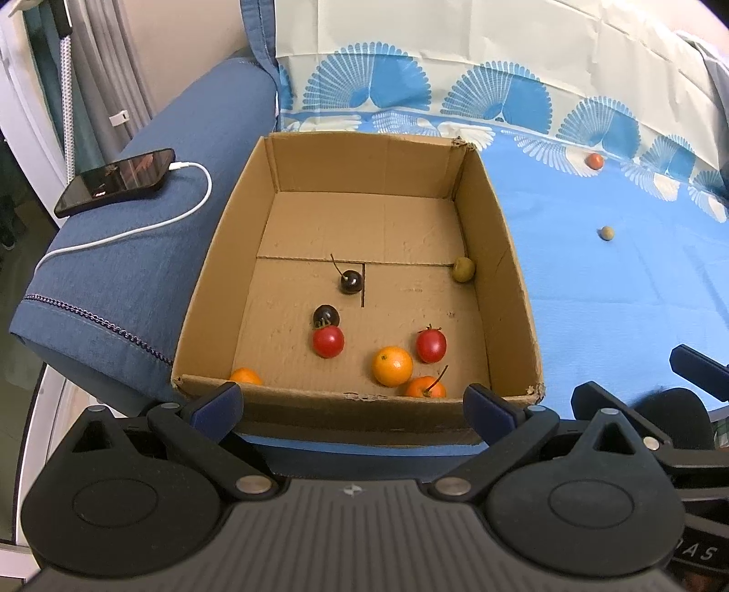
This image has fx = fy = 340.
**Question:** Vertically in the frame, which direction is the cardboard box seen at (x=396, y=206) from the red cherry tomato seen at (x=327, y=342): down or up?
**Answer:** up

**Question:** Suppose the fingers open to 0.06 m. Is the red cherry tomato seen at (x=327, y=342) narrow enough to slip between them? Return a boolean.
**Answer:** true

